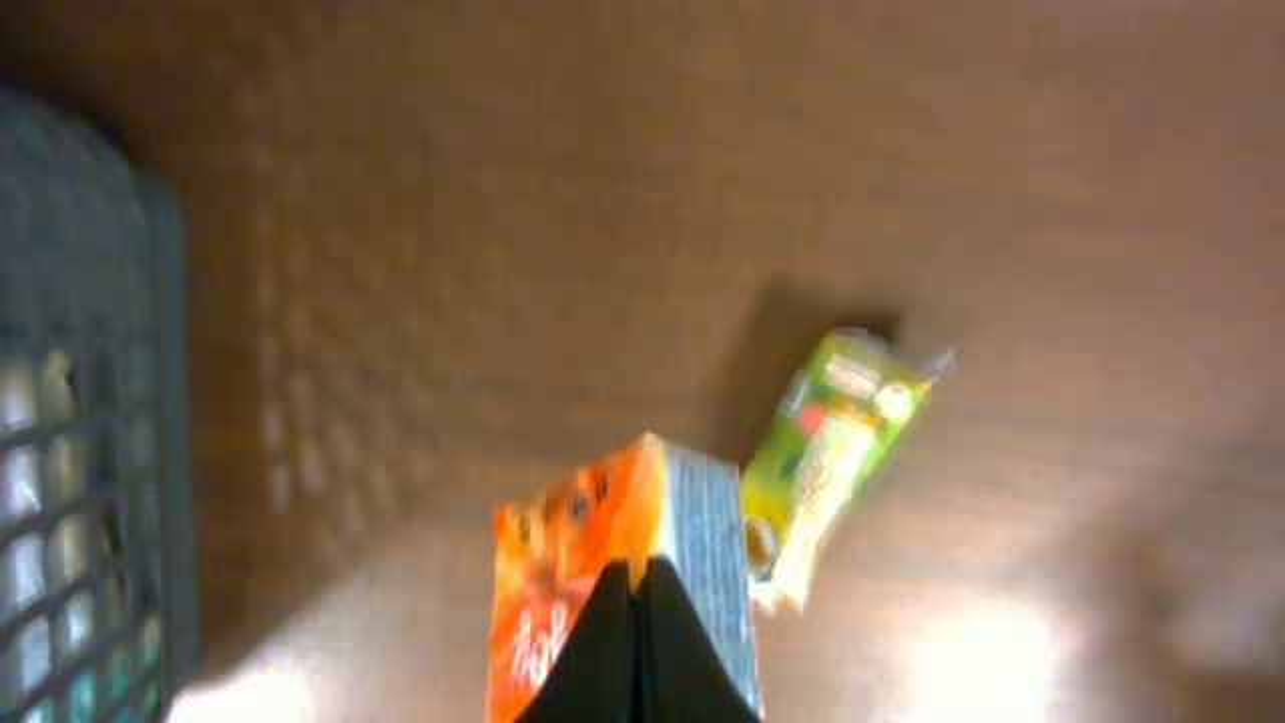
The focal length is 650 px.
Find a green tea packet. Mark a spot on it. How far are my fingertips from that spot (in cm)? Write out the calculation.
Where the fingertips would meet: at (638, 594), depth ≈ 9.5 cm
Green tea packet: at (858, 392), depth ≈ 32.5 cm
Forward = object depth - fingertip depth = 32.5 - 9.5 = 23.0 cm
Right of the fingertips ≈ 10.7 cm
Down from the fingertips ≈ -1.9 cm
Total distance = sqrt(forward^2 + right^2 + down^2) = sqrt(23.0^2 + 10.7^2 + (-1.9)^2) = 25.4 cm
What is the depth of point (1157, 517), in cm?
36.1
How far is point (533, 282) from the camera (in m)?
0.36
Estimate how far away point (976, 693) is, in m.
0.38
